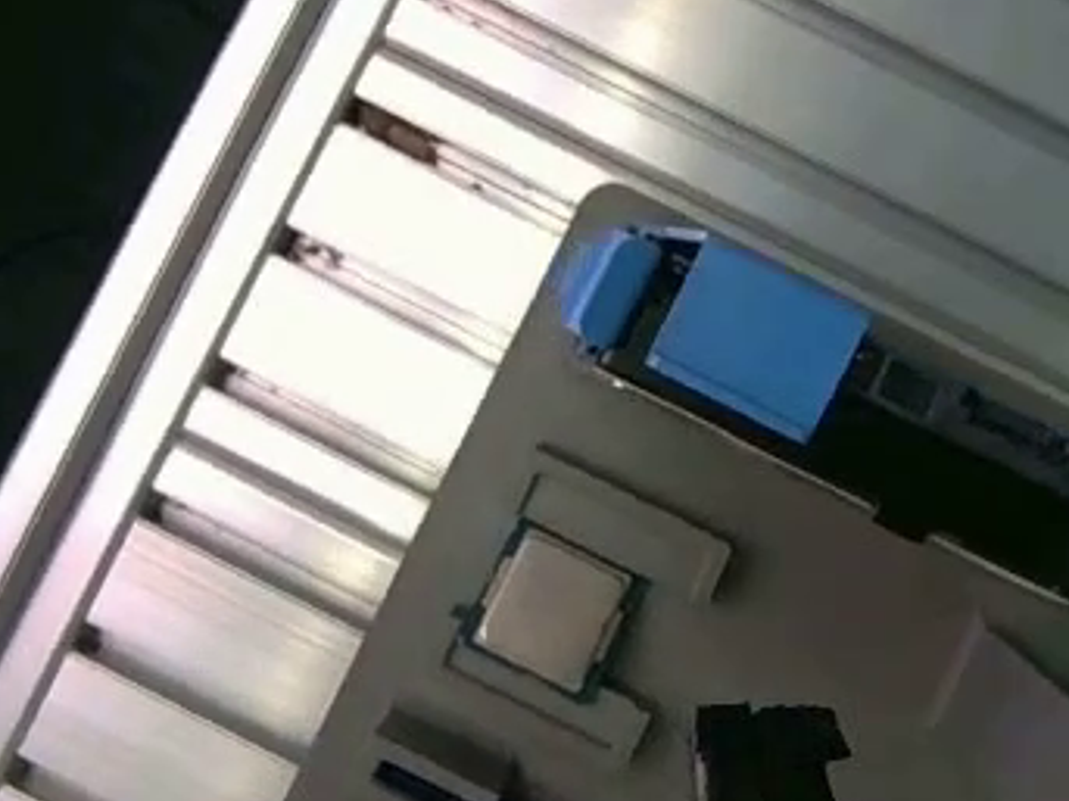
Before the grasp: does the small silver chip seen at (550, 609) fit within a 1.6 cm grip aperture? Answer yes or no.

no

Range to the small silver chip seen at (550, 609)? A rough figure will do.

32 cm

